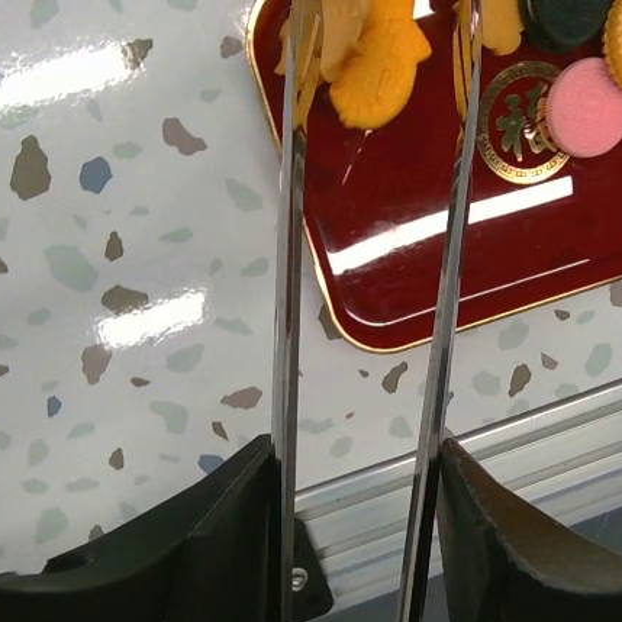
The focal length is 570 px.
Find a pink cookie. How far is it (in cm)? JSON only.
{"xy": [589, 112], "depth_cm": 26.8}
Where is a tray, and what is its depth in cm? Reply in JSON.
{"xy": [563, 225], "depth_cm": 29.5}
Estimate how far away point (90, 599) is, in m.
0.048
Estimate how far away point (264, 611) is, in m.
0.119
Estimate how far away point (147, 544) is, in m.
0.079
